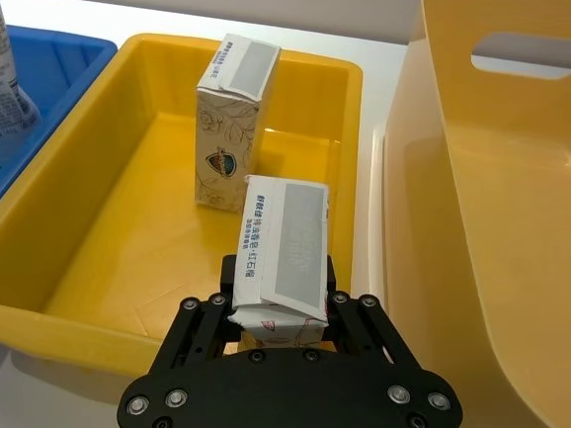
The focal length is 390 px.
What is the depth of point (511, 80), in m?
0.28
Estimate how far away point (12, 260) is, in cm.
19.2
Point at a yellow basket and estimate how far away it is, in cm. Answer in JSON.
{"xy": [80, 266], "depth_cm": 24.3}
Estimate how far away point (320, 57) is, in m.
0.28
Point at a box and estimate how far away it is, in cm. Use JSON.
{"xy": [233, 85], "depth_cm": 19.6}
